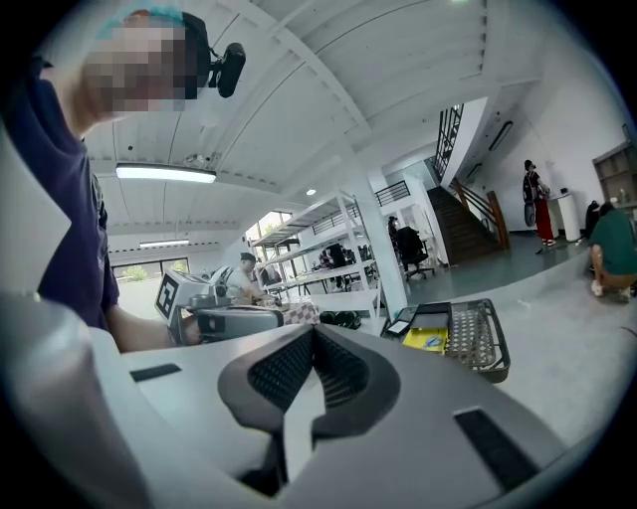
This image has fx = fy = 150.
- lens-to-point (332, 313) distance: 2.11 m
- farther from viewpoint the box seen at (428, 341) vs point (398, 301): point (398, 301)
